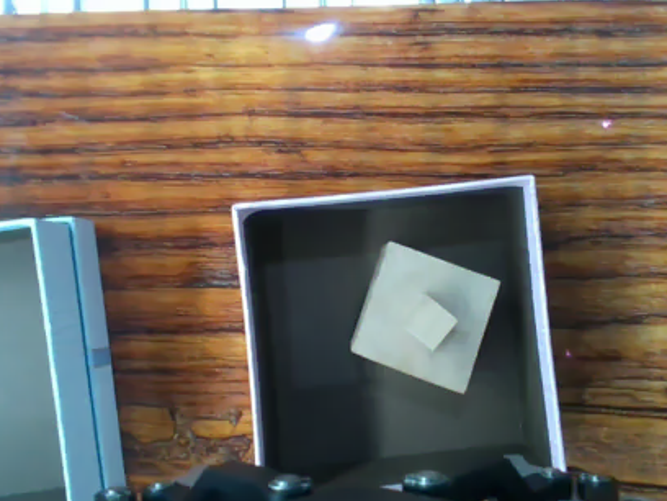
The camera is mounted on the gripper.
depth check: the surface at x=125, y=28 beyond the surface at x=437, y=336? yes
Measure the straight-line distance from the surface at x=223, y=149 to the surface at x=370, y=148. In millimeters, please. 84
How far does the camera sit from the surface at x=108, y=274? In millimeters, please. 429
